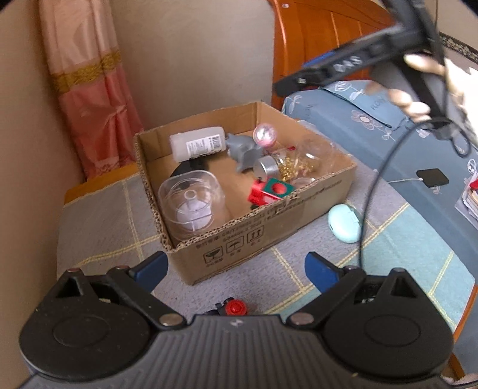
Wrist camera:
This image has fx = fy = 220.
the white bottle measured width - 4.3 centimetres
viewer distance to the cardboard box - 20.6 centimetres
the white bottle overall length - 8.7 centimetres
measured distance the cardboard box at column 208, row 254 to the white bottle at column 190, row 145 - 18.7 centimetres
